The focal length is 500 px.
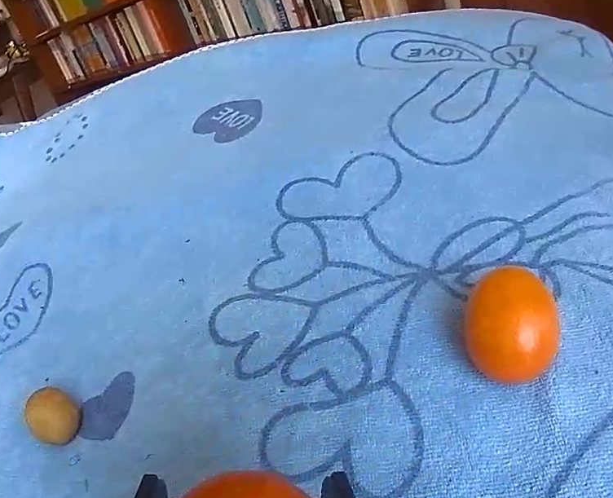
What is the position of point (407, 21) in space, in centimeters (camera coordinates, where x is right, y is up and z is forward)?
(10.9, 24.2, 48.4)

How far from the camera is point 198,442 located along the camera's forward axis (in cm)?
18.3

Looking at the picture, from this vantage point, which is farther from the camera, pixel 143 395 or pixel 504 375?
pixel 143 395

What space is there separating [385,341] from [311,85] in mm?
294

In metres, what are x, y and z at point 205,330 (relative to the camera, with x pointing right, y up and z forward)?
(-0.048, -0.038, 0.232)

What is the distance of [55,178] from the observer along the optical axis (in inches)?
17.23

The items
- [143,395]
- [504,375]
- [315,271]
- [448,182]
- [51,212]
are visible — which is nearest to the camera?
[504,375]

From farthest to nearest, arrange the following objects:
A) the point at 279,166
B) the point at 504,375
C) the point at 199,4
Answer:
the point at 199,4 → the point at 279,166 → the point at 504,375

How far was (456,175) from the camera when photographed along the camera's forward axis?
0.920ft

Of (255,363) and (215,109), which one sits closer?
(255,363)

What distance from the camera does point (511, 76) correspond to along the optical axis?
36.5 cm

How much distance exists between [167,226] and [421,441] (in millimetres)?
213

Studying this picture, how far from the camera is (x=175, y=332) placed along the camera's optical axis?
9.30 inches

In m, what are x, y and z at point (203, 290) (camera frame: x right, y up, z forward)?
(-0.053, -0.021, 0.256)

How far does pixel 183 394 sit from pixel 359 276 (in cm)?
9.7

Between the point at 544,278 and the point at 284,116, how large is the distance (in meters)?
0.25

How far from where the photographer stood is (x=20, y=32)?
1789 millimetres

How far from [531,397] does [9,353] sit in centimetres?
27.6

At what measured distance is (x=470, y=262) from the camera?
8.95 inches

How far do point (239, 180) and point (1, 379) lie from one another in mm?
196

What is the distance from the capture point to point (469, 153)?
0.966 feet

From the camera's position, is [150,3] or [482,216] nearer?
[482,216]

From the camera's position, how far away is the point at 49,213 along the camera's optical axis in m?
0.38
